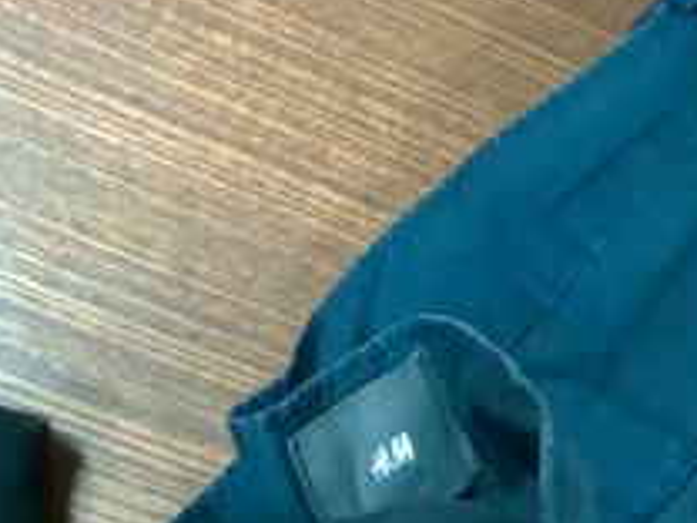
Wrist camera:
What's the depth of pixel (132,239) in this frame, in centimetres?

25.2

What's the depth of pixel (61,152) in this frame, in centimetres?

25.7

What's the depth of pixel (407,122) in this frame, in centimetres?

27.5

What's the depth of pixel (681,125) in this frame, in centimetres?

26.8

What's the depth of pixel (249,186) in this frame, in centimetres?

26.2

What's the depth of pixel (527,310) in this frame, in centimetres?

24.8

